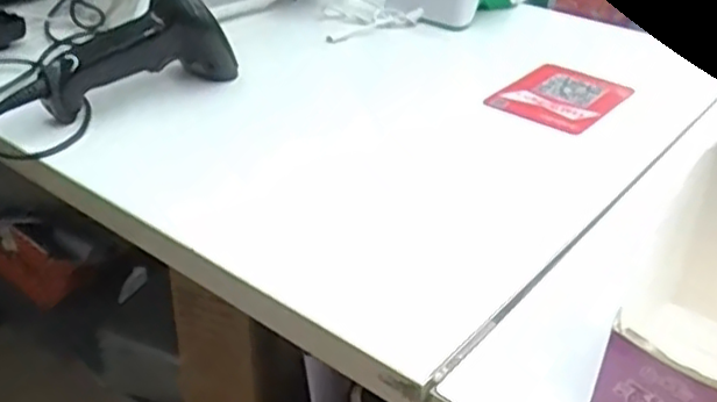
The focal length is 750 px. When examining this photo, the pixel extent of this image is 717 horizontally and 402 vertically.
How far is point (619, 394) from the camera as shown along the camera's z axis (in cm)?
33.8

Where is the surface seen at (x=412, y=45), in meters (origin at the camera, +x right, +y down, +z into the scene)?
(0.058, -0.168, 0.810)

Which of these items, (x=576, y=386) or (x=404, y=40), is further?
(x=404, y=40)

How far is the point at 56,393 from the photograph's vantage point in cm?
140.4

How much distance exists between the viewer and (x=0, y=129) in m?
0.56

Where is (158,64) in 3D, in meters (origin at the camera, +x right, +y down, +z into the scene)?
(-0.168, -0.115, 0.630)

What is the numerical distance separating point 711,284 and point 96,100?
47.1 centimetres

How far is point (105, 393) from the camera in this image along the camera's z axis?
4.690ft

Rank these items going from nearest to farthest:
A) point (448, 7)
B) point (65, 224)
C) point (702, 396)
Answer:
point (702, 396) → point (448, 7) → point (65, 224)

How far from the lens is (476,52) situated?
82.0cm

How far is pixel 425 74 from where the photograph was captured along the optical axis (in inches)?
32.56

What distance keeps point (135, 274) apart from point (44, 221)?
184mm

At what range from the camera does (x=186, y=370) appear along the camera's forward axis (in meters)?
0.75

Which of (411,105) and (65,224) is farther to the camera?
(65,224)

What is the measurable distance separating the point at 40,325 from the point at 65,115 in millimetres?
1020

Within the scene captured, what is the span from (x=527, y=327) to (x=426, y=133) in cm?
47.9

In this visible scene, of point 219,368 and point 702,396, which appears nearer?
point 702,396

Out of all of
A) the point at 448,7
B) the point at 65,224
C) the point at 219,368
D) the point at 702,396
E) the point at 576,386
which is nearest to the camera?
the point at 702,396

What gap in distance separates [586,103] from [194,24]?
34.0 cm

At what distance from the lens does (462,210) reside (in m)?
0.90

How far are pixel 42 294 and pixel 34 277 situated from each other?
1.44 inches

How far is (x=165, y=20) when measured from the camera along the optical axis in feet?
2.06

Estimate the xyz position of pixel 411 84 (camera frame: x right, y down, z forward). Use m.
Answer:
(0.059, -0.130, 0.832)
